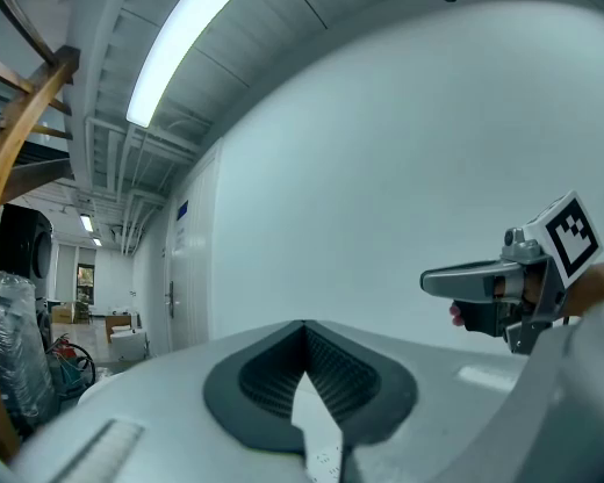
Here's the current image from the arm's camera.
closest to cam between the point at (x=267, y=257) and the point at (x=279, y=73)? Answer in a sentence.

It looks like the point at (x=267, y=257) is nearer.

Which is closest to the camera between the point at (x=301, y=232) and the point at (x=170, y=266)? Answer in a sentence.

I'd say the point at (x=301, y=232).

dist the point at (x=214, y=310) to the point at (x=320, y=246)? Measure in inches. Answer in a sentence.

It comes to 27.2 inches.

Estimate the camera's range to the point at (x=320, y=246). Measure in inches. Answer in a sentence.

The depth is 20.2 inches.

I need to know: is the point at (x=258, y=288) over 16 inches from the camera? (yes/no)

yes

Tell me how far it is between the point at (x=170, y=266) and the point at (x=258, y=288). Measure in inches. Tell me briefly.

Just about 51.6 inches.

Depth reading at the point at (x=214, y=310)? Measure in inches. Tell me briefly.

Around 32.6 inches.

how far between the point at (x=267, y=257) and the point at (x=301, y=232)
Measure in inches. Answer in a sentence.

I get 6.7 inches.

